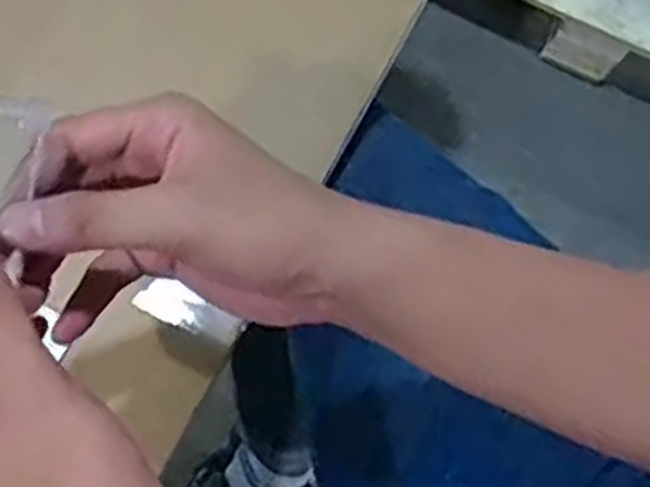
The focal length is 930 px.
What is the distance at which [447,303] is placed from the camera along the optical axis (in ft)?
1.254

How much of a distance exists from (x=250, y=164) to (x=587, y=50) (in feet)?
3.976

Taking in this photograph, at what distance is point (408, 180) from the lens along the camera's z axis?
64.1 cm

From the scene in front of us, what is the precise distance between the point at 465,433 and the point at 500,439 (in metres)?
0.019

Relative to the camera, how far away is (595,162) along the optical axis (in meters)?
1.678

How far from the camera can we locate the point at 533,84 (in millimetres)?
1569

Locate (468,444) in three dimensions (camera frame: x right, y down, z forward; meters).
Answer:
(0.072, 0.102, 0.512)

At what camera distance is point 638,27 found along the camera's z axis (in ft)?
4.715

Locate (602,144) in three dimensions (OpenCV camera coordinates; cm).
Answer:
(46.6, -17.2, 164.2)

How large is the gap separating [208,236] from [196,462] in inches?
34.20

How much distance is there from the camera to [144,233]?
333 mm

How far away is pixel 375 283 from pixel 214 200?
0.074m

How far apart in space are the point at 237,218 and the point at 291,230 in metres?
0.023

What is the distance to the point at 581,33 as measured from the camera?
4.758ft

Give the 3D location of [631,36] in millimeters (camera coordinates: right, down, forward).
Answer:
(455, -312, 1436)

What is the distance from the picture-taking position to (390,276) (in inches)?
14.58

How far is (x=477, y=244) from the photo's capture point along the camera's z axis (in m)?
0.385
